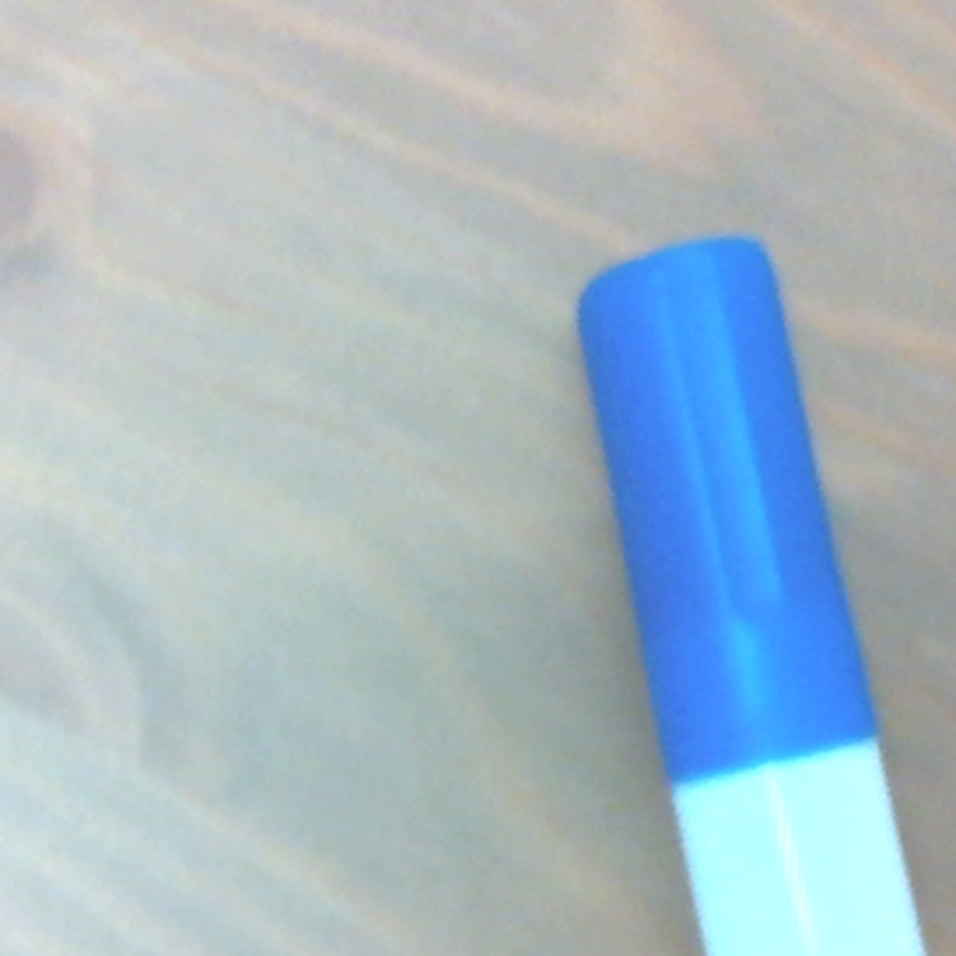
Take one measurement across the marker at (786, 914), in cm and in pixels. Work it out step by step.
True size ≈ 1.5 cm
Endpoints: (701, 934), (909, 886)
Size in pixels = sqrt((909 - 701)^2 + (934 - 886)^2) = 213 px
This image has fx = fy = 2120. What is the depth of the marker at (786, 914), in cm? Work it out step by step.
Distance = focal length * true size / size in pixels = 2120 * 1.5 / 213 = 14.9 cm
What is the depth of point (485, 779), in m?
0.17
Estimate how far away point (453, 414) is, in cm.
16.8
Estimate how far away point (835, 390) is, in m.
0.17
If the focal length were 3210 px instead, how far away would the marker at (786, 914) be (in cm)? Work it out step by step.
Distance = focal length * true size / size in pixels = 3210 * 1.5 / 213 = 22.6 cm
